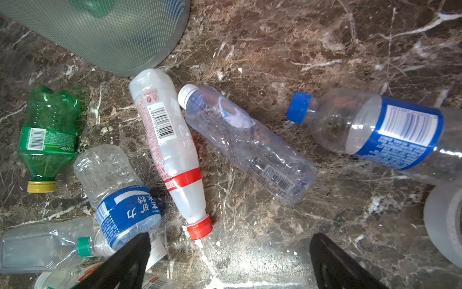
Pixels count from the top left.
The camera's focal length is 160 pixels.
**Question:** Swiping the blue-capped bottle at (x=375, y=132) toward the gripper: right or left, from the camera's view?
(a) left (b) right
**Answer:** a

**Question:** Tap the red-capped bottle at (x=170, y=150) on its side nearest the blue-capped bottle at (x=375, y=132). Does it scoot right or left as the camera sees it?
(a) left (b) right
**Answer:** a

